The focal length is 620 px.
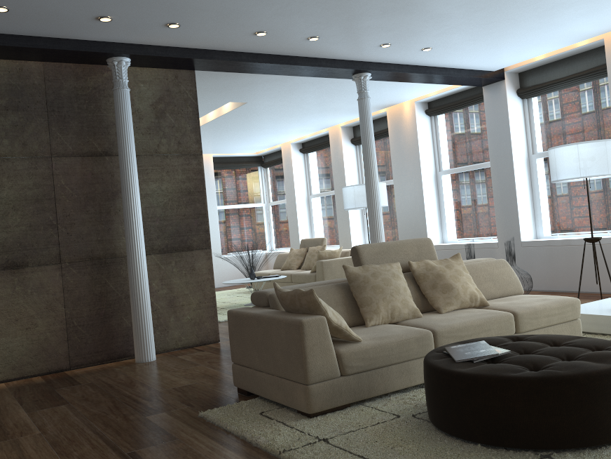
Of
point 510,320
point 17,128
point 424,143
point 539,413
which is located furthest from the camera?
point 424,143

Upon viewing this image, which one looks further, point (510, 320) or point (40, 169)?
point (40, 169)

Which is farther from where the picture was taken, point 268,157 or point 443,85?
point 268,157

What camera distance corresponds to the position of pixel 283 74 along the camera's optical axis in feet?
23.3

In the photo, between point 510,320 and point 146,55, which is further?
point 146,55

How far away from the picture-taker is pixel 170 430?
3.63 m

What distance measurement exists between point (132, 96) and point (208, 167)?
7785 mm

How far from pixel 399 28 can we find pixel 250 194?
29.9ft

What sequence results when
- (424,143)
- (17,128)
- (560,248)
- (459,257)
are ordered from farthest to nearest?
(424,143) → (560,248) → (17,128) → (459,257)

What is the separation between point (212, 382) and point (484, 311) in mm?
2101

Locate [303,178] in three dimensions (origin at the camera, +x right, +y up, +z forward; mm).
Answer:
(-41, 1105, 13502)

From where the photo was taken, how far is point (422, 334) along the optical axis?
13.2 ft

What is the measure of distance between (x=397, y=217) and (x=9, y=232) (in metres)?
6.66

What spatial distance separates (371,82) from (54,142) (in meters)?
4.33

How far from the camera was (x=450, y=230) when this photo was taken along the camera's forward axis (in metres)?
10.1

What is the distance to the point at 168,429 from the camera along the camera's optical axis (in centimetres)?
366

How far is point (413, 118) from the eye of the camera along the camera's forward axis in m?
10.1

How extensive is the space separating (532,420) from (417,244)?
236 cm

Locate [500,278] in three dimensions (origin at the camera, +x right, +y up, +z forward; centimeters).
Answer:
(163, -41, 526)

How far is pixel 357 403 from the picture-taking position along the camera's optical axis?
3.78 meters

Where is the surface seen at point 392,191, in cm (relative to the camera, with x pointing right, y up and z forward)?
(155, 68, 1123)

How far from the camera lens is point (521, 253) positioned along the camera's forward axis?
8.58 metres

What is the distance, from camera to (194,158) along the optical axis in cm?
652
